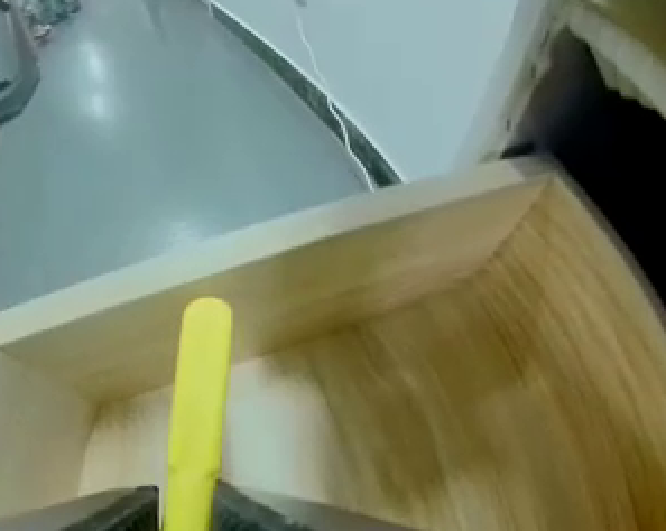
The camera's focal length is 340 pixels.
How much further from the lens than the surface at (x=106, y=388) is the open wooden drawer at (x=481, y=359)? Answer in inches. 3.2
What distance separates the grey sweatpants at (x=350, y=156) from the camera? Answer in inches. No grey sweatpants visible
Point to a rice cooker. Not found
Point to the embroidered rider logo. Can't see any embroidered rider logo
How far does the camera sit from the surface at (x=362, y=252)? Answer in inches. 5.7
